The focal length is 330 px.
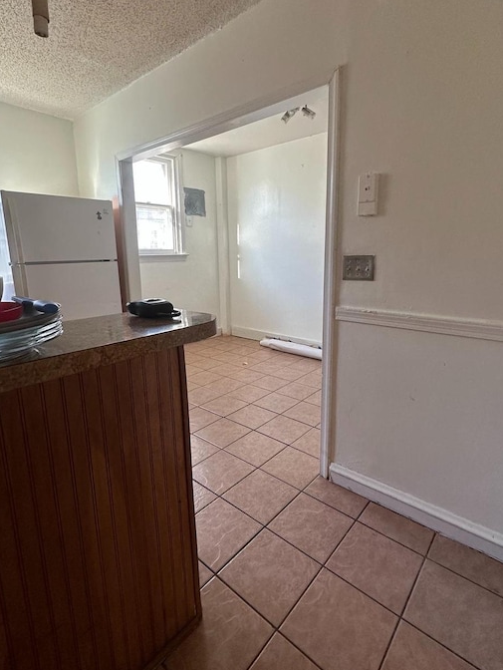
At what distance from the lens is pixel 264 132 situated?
3.33m

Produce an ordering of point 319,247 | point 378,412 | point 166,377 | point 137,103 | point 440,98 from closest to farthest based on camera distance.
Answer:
point 166,377 < point 440,98 < point 378,412 < point 137,103 < point 319,247

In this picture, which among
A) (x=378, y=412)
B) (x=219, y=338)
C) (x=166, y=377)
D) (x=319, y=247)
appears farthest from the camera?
(x=219, y=338)

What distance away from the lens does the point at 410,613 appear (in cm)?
117

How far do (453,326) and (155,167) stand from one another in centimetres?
376

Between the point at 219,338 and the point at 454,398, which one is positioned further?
the point at 219,338

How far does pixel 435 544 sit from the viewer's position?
141cm

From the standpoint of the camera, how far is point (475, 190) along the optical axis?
1.15 meters

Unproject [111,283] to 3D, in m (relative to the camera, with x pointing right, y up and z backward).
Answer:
(-1.19, 0.45, -2.84)

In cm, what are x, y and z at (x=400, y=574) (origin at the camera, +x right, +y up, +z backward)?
(56, -89, -129)

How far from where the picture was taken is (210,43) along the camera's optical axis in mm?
1834

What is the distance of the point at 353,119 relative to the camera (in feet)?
4.43

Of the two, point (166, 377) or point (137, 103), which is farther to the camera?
point (137, 103)

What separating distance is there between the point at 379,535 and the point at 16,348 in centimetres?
153

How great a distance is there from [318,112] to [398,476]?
3069 millimetres

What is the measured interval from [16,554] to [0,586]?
2.3 inches

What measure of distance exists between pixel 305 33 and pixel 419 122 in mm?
717

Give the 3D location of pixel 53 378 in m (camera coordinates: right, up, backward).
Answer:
(-0.36, -0.07, -0.62)

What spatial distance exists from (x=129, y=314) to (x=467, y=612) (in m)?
1.49

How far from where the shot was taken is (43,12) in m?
0.97

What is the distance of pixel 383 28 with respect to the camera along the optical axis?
121 centimetres

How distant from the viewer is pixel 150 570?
991 mm

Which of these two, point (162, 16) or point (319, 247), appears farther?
point (319, 247)
